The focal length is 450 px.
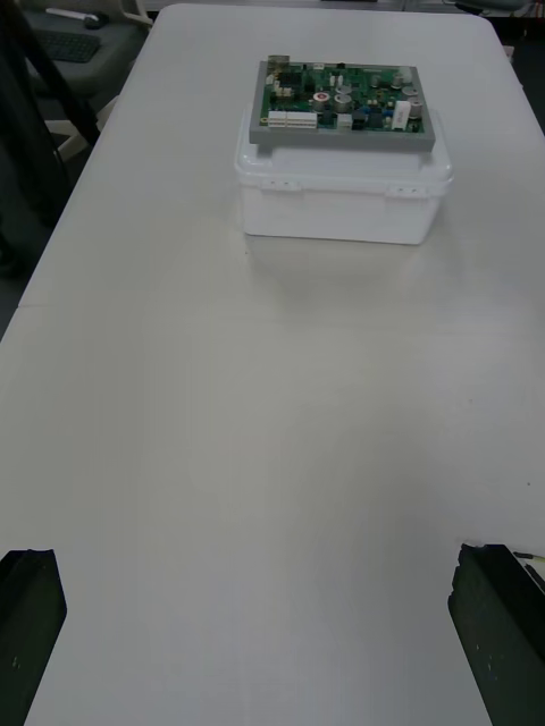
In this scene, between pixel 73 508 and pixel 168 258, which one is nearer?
pixel 73 508

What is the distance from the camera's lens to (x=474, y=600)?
9.7cm

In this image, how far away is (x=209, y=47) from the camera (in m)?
0.926

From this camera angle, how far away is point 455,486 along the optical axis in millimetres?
417

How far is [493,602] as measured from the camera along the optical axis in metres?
0.089

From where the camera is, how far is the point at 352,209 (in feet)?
1.725

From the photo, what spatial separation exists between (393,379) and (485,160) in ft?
1.520

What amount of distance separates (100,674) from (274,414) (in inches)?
10.16

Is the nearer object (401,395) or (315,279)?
(401,395)

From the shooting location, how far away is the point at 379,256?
584mm

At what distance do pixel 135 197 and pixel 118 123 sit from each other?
216mm

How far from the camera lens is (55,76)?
1218mm

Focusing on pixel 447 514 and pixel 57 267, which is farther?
pixel 57 267

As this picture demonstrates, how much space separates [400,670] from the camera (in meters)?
0.337

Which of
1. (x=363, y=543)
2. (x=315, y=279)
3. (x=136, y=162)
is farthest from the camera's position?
(x=136, y=162)

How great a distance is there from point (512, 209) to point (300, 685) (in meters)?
0.651

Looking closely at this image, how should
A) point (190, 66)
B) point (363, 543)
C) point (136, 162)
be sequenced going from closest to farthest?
point (363, 543) < point (136, 162) < point (190, 66)

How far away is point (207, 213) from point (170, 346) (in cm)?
23.2

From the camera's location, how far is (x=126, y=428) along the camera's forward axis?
1.467 feet

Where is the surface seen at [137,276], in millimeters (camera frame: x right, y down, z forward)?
(-165, -108, 563)

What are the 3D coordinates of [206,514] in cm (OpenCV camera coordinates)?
(-5.6, 13.8, 40.1)

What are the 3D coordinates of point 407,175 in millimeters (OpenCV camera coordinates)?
(151, -203, 482)

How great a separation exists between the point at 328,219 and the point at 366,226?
4.7 centimetres
